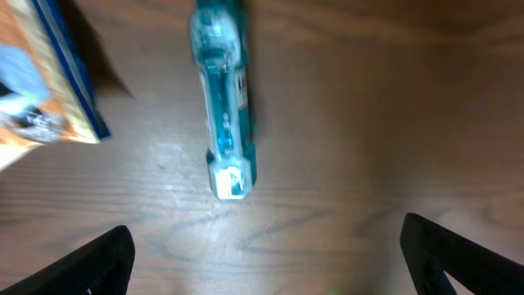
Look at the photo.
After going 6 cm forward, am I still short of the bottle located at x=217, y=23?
yes
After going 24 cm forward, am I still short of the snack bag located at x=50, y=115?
no
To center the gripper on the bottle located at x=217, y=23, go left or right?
left
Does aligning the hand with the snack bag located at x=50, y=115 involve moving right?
no
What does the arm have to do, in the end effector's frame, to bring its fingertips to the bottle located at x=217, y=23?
left: 2.7 cm / up: 7.2 cm / forward: 10.9 cm
